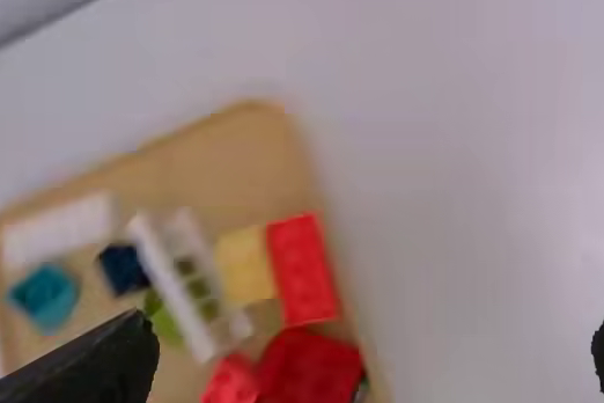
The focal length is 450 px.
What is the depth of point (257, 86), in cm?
30.5
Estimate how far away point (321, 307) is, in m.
0.268
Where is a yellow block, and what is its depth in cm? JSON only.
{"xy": [245, 264], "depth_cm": 27.5}
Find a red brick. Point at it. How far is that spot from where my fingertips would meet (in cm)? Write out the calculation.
Where the fingertips would meet: pixel (370, 337), depth ~ 9.5 cm
Red brick: pixel (302, 266), depth ~ 27.2 cm
Forward = object depth - fingertip depth = 27.2 - 9.5 = 17.7 cm
Right of the fingertips ~ -4.0 cm
Down from the fingertips ~ 2.2 cm
Distance = sqrt(forward**2 + right**2 + down**2) = sqrt(17.7**2 + (-4.0)**2 + 2.2**2) = 18.3 cm
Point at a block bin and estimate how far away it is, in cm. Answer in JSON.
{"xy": [249, 163], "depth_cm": 30.1}
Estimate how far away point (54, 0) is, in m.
0.352
